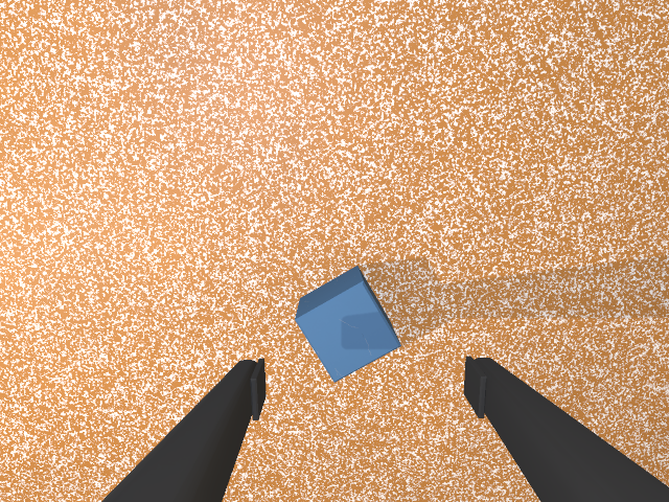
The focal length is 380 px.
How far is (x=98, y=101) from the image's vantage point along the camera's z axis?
18.3 centimetres

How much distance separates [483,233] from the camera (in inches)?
7.76

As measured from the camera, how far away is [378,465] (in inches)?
8.61

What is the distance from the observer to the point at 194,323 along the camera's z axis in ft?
0.665

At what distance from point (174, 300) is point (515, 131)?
7.61 inches

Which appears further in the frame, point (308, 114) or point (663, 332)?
point (663, 332)

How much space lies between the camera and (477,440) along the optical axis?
21.7 centimetres

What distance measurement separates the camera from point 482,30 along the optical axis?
0.181 m

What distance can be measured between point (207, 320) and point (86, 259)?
0.068 meters

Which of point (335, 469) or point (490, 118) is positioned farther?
point (335, 469)

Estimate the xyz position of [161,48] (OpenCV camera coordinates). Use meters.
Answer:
(-0.081, -0.095, 0.180)

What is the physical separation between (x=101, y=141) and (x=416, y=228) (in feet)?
0.528

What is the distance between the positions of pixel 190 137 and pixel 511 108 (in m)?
0.157

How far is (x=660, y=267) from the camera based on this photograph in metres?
0.201

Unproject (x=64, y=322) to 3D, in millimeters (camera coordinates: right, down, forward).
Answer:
(-142, 38, 202)

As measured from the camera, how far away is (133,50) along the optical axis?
0.180 metres

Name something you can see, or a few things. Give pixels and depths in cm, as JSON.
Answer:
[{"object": "block", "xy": [346, 324], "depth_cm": 16.8}]
